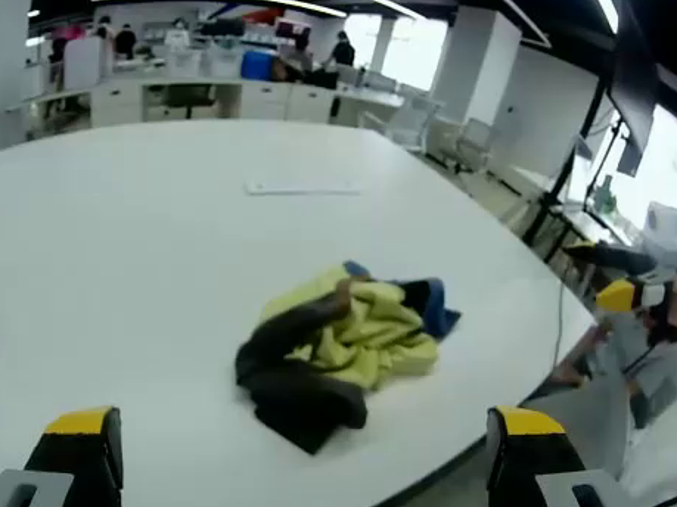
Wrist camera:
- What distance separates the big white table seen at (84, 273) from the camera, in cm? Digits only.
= 33.7
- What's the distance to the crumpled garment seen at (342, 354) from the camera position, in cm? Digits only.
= 33.1
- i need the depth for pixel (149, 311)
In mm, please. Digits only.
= 329
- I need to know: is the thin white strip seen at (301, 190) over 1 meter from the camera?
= No
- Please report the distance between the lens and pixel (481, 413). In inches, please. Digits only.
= 13.3
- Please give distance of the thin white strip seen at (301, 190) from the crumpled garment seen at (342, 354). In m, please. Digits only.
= 0.440
